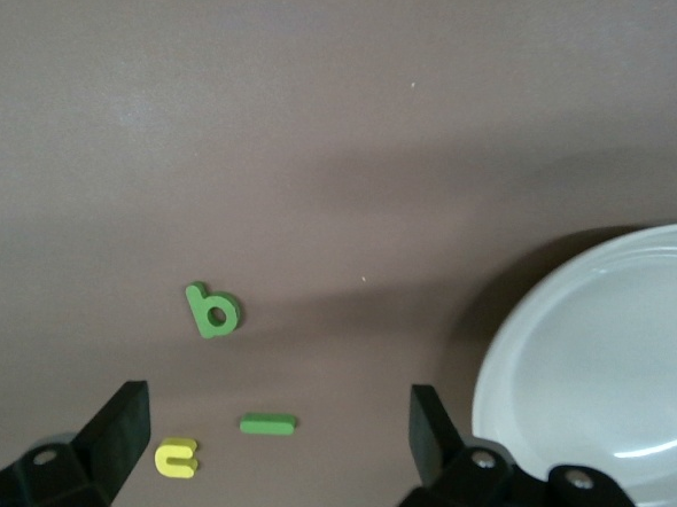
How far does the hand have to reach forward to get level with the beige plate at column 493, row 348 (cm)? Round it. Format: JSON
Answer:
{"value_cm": 6}
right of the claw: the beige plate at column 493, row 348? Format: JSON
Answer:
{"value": true}
